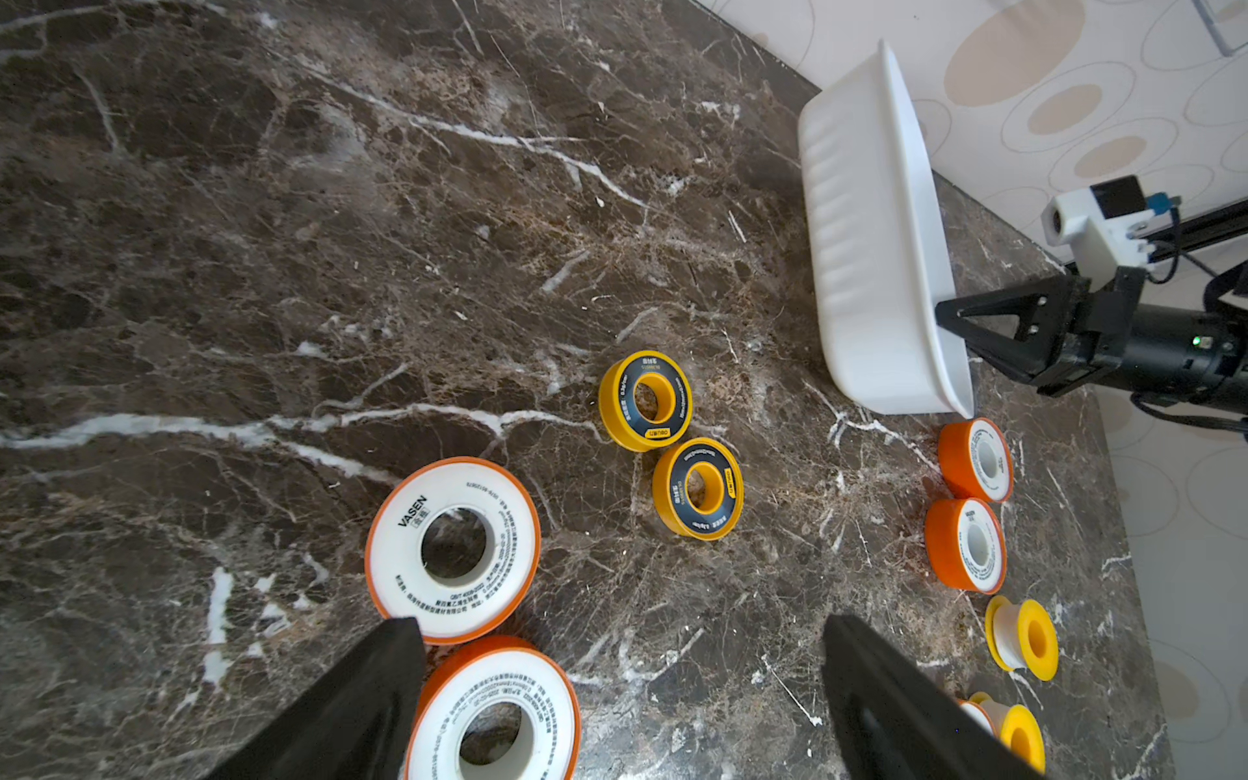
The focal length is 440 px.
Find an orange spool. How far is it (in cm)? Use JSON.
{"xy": [397, 560], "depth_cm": 18.1}
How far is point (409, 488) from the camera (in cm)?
18.9
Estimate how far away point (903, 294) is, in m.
0.266
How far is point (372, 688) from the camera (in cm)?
7.8
